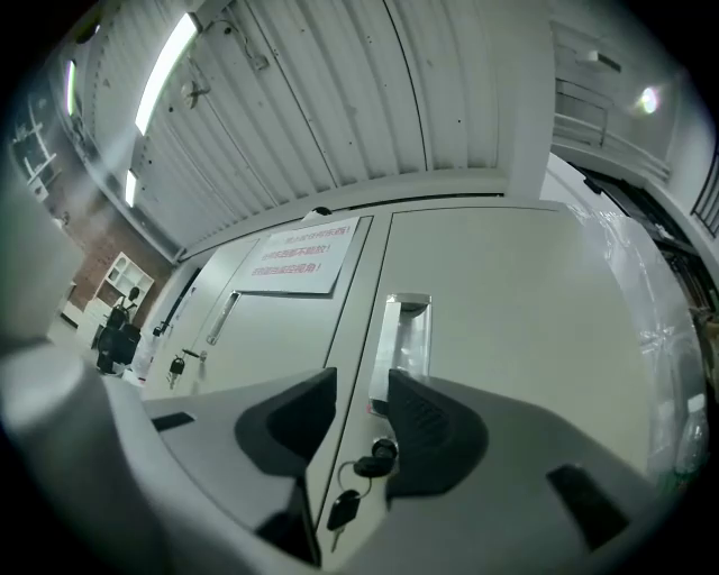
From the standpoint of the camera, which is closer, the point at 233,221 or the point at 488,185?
the point at 488,185

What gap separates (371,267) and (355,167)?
1.319m

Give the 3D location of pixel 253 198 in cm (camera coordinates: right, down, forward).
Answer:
(-119.2, -98.8, 154.3)

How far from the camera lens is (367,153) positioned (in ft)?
3.429

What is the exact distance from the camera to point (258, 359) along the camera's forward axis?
16.9 cm

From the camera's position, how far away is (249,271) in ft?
0.954

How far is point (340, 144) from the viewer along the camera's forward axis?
1011 millimetres

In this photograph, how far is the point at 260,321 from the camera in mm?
204

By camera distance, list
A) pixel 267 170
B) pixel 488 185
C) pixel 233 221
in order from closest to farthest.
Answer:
pixel 488 185 < pixel 267 170 < pixel 233 221

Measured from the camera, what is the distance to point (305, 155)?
1.113 m

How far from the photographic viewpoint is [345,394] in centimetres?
12.4

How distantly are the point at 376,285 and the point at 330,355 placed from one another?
8.3cm

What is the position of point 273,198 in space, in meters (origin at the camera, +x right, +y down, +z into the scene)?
(-0.915, -0.930, 1.513)

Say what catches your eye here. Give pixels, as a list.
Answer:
- handle (404, 334)

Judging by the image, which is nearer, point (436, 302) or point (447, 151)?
point (436, 302)

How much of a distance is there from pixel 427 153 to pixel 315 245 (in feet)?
3.983

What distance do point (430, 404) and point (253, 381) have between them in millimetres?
184

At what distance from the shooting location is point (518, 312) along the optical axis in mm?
113
